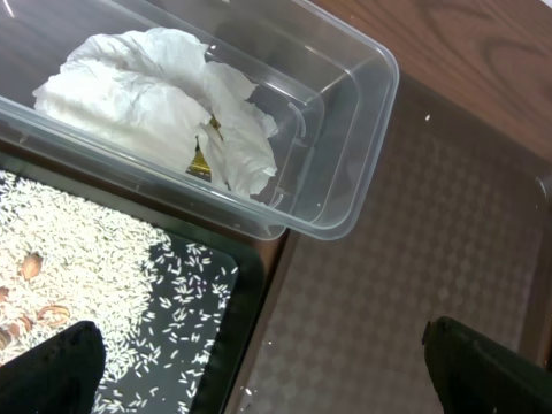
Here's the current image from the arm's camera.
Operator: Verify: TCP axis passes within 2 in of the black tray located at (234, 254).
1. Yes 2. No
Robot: 2. No
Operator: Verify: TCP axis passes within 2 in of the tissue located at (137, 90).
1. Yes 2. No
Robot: 2. No
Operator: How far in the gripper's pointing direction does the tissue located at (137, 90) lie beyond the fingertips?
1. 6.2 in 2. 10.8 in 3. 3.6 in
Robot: 1. 6.2 in
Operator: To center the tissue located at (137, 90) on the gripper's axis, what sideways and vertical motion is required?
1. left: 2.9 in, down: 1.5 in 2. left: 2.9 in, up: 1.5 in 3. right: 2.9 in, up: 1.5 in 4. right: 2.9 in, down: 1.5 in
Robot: 2. left: 2.9 in, up: 1.5 in
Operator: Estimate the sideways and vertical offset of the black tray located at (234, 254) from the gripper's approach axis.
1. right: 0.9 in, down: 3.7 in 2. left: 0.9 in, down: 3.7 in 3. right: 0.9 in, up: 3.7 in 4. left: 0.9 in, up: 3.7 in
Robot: 2. left: 0.9 in, down: 3.7 in
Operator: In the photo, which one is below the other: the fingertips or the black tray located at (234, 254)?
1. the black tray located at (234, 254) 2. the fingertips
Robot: 2. the fingertips
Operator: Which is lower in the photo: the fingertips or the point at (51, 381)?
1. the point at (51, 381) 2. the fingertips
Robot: 1. the point at (51, 381)
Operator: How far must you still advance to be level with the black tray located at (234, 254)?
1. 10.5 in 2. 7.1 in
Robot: 2. 7.1 in
